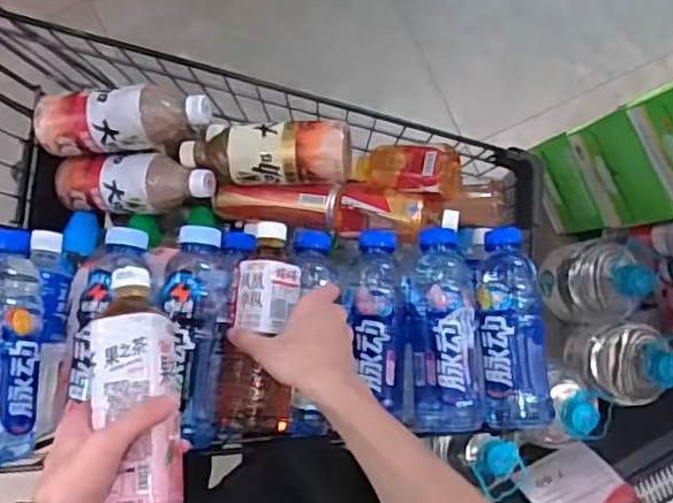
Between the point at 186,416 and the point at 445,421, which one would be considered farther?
the point at 445,421

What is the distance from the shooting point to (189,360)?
62.9cm

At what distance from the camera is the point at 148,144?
0.74 m

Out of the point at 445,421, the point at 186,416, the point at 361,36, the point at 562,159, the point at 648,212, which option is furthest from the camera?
the point at 361,36

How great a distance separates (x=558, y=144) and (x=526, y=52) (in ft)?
1.22

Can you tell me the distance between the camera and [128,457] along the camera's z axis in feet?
1.63

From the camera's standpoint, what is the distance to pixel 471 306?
0.72 metres

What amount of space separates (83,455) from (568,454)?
1.04m

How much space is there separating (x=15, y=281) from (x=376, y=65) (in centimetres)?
114.3

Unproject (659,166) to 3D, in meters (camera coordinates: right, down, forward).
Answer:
(0.557, -0.147, 1.157)

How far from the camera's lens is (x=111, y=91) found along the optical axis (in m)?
0.73

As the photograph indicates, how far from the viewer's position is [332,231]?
776mm

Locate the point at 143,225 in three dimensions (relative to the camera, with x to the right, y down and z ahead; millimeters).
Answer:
(-233, -32, 812)

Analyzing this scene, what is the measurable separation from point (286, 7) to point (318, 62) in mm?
142

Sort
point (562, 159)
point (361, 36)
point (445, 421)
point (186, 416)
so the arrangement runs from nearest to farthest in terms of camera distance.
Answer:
point (186, 416) → point (445, 421) → point (562, 159) → point (361, 36)

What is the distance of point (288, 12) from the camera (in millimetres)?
1547

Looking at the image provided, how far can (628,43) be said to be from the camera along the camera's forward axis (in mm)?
1694

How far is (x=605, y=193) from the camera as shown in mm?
1359

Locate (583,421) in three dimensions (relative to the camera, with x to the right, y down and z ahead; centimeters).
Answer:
(44.7, 30.8, 121.6)

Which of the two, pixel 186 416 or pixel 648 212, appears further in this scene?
pixel 648 212

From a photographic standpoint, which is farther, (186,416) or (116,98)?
(116,98)

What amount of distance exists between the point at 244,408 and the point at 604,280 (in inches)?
38.38

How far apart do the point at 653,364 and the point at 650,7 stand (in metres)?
0.92
